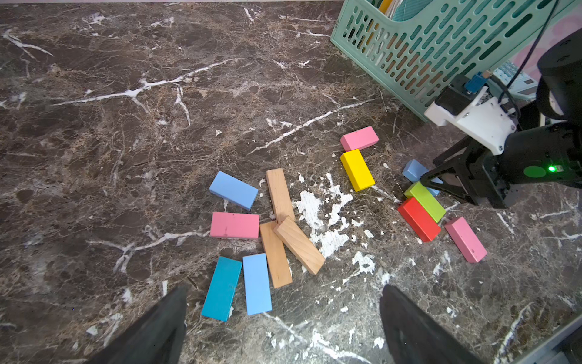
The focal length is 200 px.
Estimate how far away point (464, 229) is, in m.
0.320
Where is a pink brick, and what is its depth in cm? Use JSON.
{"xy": [465, 239], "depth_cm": 31.4}
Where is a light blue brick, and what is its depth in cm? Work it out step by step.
Position in the image: (227, 187)
Opposite edges: (213, 180), (254, 200)
Apparent size = √((254 − 213)² + (200 − 180)²) = 46 px
Actual size ≈ 6.1 cm
Depth = focal length × actual size / apparent size = 200 × 6.1 / 46 = 26.5 cm
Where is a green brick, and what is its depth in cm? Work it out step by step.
Position in the image: (417, 191)
Opposite edges: (410, 187), (442, 216)
Apparent size = √((442 − 410)² + (216 − 187)²) = 43 px
Actual size ≈ 6.5 cm
Depth = focal length × actual size / apparent size = 200 × 6.5 / 43 = 30.2 cm
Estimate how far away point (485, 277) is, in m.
0.315
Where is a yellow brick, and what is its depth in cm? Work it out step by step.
Position in the image: (352, 160)
Opposite edges: (348, 151), (365, 188)
Apparent size = √((365 − 348)² + (188 − 151)²) = 41 px
Actual size ≈ 6.1 cm
Depth = focal length × actual size / apparent size = 200 × 6.1 / 41 = 29.8 cm
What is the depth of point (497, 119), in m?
0.236
